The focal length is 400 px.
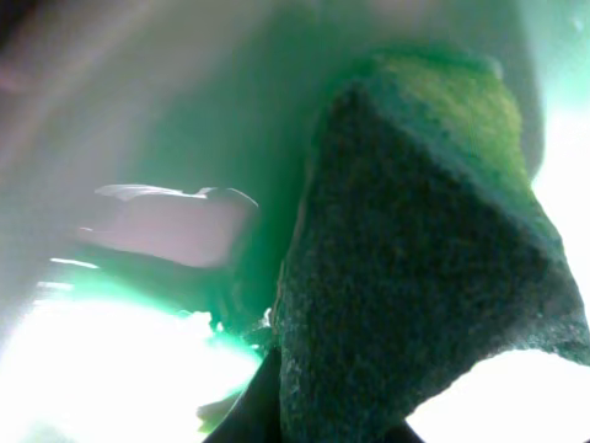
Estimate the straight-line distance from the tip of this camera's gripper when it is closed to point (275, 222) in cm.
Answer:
4.0

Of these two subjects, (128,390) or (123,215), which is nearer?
(123,215)

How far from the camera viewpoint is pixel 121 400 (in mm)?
96

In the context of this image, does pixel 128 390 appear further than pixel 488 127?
Yes

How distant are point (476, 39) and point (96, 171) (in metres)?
0.06

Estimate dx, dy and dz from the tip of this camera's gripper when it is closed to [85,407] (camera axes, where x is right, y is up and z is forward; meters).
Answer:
(-0.053, -0.010, 0.000)

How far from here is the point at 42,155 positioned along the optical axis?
0.06 m

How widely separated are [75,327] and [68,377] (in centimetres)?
1.6

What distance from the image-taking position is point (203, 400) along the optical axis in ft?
0.33

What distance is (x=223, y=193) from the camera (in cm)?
6.9

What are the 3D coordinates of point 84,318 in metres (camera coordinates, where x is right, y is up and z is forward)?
(-0.041, -0.019, 0.079)

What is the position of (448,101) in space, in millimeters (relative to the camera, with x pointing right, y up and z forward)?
(25, 20, 65)

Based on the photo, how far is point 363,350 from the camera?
6.2 centimetres

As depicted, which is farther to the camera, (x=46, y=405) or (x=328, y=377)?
(x=46, y=405)

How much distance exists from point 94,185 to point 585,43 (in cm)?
8.3

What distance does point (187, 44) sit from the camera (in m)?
0.05

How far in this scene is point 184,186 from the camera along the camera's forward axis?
6.7 cm

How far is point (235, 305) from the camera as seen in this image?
86 mm

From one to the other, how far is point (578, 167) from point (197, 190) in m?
0.08

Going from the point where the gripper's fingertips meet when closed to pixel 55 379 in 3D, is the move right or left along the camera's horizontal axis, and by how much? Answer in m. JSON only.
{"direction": "left", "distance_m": 0.055}

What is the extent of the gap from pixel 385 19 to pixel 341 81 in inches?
0.46

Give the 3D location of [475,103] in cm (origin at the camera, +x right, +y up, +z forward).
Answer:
(3.1, 2.0, 6.6)

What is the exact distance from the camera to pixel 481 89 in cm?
6.7

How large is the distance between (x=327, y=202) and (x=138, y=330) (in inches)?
1.90
